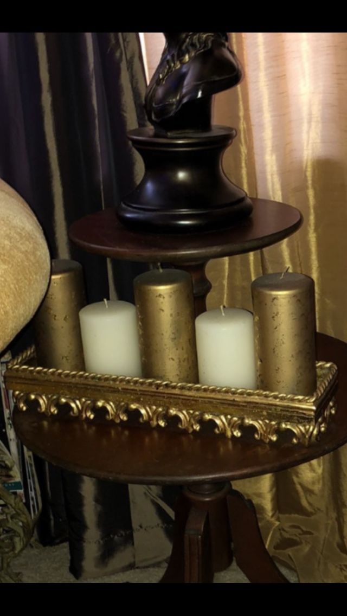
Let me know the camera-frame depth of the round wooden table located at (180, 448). About 159.7cm.
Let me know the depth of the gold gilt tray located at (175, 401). About 162.8cm.
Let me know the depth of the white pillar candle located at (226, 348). About 162.6cm.
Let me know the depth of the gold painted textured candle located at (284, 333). About 158.1cm.
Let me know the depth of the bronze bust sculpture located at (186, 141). About 161.1cm.
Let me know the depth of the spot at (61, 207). About 199.0cm.
